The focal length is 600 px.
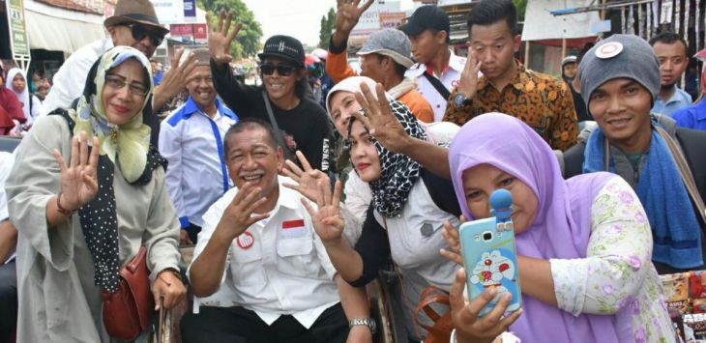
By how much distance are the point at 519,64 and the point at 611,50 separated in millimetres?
1179

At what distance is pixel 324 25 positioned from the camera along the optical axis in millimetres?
61062

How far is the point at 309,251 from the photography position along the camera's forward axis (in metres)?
2.94

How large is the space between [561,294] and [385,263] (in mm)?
1186

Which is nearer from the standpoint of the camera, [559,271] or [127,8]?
[559,271]

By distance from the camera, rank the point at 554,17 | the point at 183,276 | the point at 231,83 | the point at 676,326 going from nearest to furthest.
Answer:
the point at 676,326 < the point at 183,276 < the point at 231,83 < the point at 554,17

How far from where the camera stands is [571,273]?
69.2 inches

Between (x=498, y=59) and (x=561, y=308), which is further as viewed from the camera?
(x=498, y=59)

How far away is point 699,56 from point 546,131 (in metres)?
2.54

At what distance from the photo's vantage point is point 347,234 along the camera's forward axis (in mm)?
2846

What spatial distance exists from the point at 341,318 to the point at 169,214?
3.35ft

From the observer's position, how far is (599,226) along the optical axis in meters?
1.84

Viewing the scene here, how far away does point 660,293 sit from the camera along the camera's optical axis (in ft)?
6.38

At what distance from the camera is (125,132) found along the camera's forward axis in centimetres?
291

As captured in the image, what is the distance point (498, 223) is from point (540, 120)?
6.29ft

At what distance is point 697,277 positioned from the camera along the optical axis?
222 cm

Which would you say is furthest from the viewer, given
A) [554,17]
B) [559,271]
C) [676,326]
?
[554,17]

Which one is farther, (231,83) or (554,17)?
(554,17)

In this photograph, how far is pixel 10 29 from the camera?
12.9 metres

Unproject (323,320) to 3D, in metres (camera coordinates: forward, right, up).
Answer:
(2.89, -0.14, -0.72)

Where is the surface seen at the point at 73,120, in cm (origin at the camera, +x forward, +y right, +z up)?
(269, -125, 23)

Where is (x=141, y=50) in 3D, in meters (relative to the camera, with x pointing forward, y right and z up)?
(4.06, -1.43, 0.82)

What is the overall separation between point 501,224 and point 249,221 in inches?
53.6
